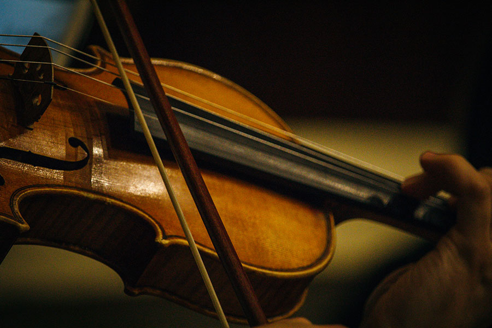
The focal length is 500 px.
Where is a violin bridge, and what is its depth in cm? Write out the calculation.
Position in the image: (33, 82)
Edges: (28, 127), (37, 34)
Span in the image = √((37 − 28)² + (127 − 34)²) = 93 px
Real span ≈ 3.8 cm
Distance from the camera = focal length × real span ÷ span in the image = 500 × 3.8 ÷ 93 = 20.4 cm
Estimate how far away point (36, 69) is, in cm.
20.3
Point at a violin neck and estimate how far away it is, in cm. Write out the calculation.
Position in the image: (300, 169)
Edges: (114, 82), (450, 224)
Span in the image = √((450 − 114)² + (224 − 82)²) = 365 px
Real span ≈ 19.6 cm
Distance from the camera = focal length × real span ÷ span in the image = 500 × 19.6 ÷ 365 = 26.8 cm
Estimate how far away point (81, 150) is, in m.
0.206
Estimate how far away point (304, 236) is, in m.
0.250
